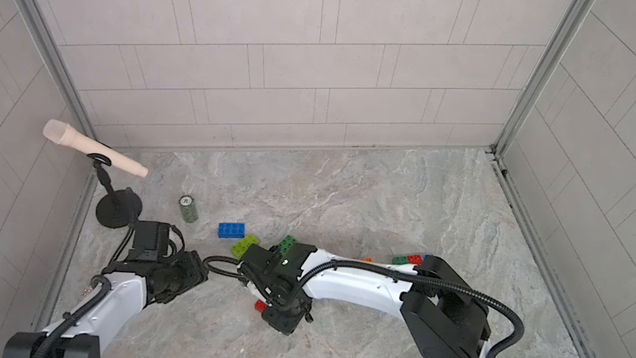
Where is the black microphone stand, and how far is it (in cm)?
(118, 209), 105.9 cm
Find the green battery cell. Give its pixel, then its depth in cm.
(187, 204), 101.2 cm
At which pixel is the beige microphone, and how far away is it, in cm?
(57, 129), 84.4 cm
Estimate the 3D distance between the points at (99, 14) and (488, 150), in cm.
107.5
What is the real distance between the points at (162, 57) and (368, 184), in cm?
61.3
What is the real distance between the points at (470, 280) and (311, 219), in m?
0.390
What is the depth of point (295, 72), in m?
1.069
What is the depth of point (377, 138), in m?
1.225
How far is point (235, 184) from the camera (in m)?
1.126
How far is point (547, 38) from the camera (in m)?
0.983
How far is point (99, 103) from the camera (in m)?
1.128
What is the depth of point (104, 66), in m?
1.030
